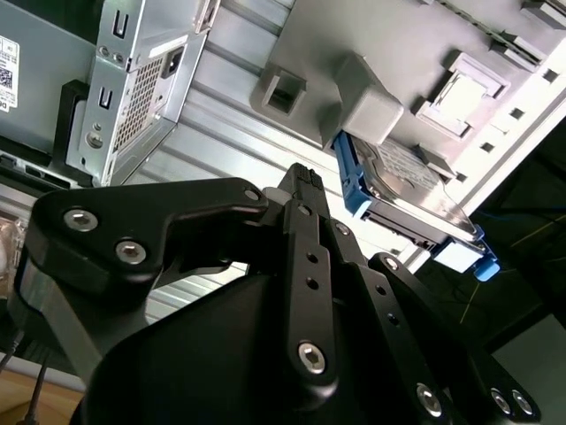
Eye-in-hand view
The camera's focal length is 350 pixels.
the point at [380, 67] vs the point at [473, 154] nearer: the point at [380, 67]
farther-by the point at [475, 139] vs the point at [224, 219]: 248 millimeters
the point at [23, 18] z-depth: 174 millimeters
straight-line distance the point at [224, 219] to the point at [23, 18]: 166 millimeters
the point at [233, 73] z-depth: 336 millimeters
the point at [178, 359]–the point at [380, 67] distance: 322 millimeters
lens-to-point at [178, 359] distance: 61 millimeters
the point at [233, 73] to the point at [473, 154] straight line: 262 millimeters
